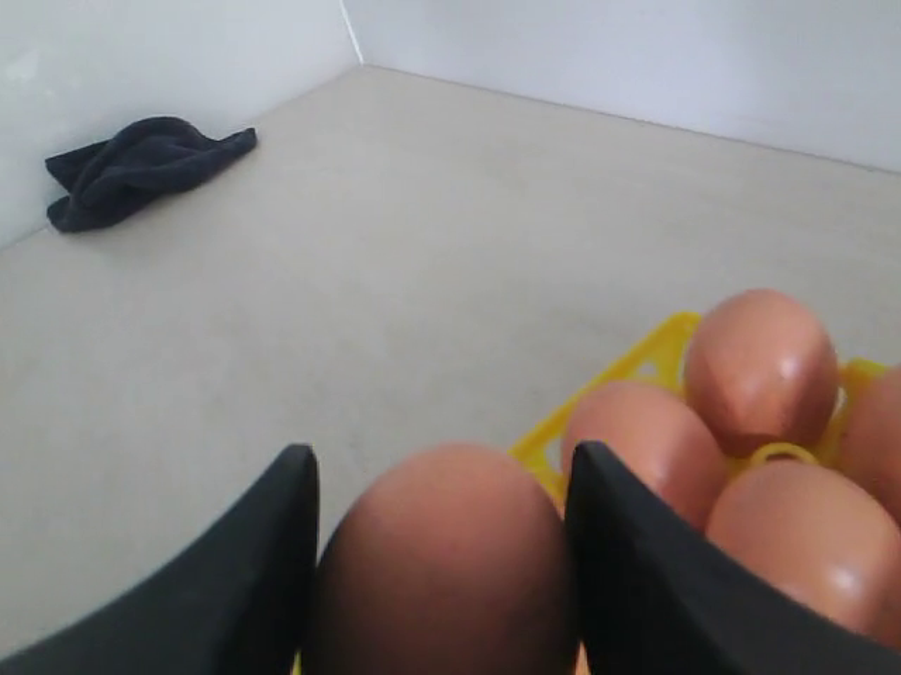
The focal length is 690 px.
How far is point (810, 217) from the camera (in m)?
0.352
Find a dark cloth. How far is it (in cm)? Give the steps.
Location: (142, 161)
Edges: (131, 125), (161, 198)
Apparent span = √((161 − 131)² + (198 − 125)²) = 79 px
Real span ≈ 8.0 cm
Distance from the camera = focal length × real span / apparent span = 690 × 8.0 / 79 = 69.9 cm
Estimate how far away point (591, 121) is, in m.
0.519
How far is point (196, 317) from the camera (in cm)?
46.9
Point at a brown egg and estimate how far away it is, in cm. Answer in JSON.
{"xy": [444, 564], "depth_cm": 9.2}
